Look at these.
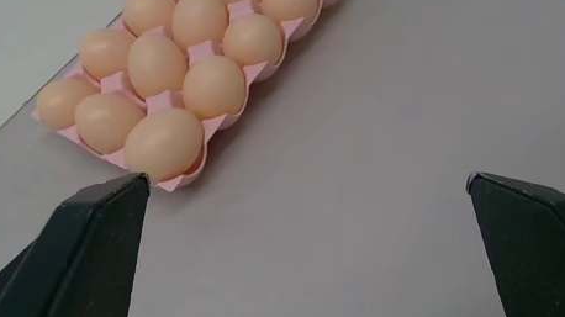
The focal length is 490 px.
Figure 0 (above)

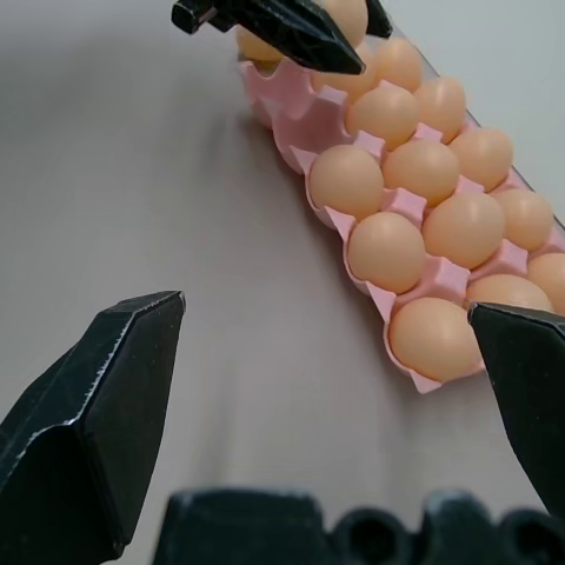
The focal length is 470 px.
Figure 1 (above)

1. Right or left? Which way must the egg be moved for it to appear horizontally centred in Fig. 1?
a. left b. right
a
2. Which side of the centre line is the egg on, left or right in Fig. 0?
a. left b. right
a
